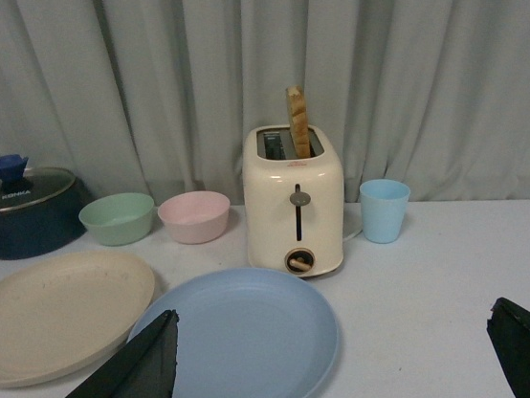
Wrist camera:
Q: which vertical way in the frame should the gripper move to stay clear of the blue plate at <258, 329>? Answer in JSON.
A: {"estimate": "up"}
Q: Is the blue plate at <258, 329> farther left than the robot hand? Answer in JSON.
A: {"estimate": true}
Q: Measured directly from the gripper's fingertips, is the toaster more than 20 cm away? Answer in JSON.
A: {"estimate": true}
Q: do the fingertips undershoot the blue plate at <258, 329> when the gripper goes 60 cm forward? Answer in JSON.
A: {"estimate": false}
